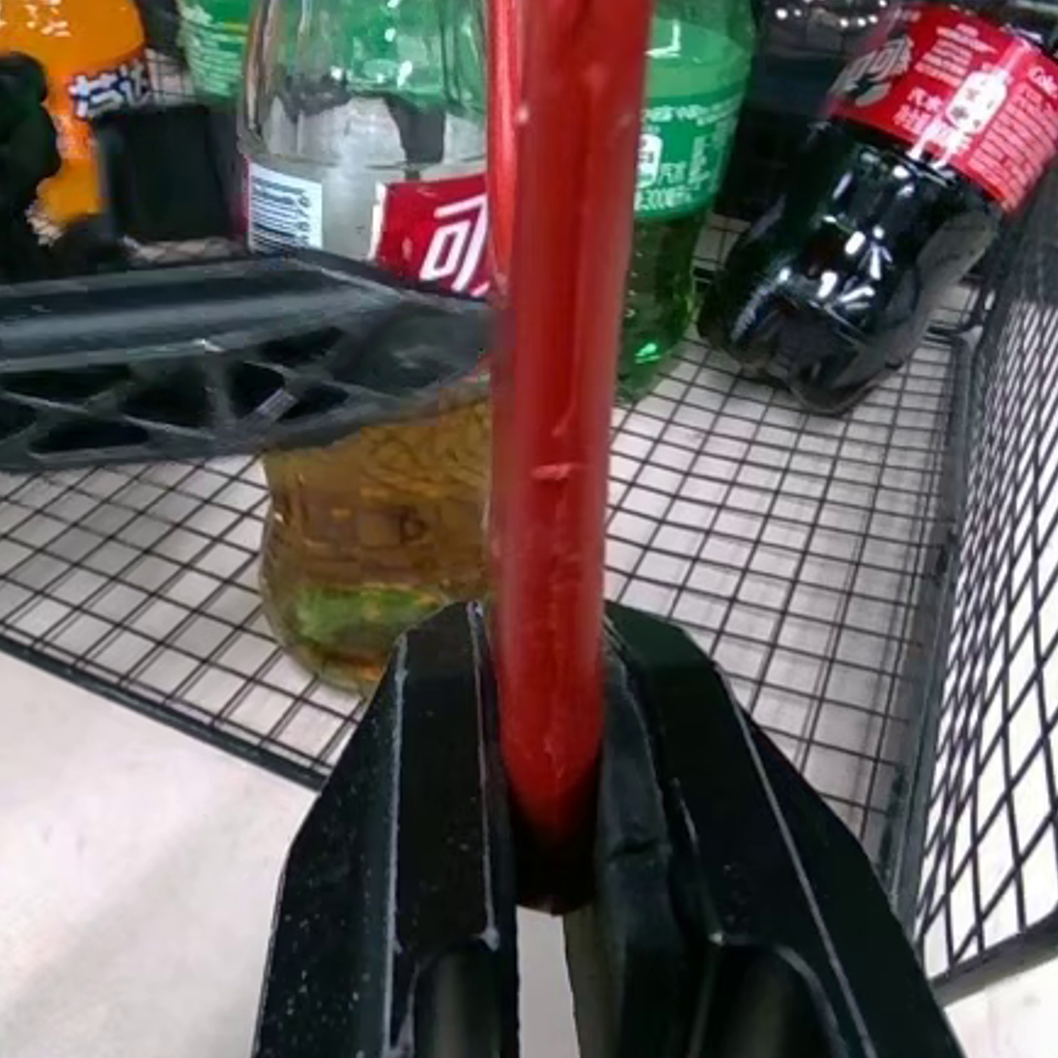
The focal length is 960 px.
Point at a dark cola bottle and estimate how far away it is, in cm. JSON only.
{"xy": [891, 164], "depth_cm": 25.1}
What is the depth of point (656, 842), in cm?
6.3
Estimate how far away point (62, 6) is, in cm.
32.9
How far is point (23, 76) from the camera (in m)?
0.15
